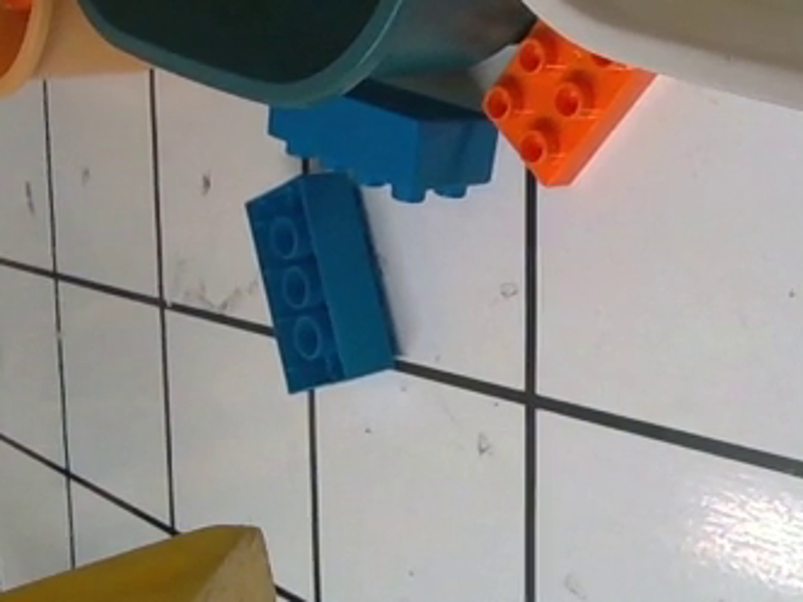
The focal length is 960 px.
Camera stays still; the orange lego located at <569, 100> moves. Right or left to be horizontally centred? left
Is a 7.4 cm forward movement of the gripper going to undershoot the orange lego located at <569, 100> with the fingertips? yes
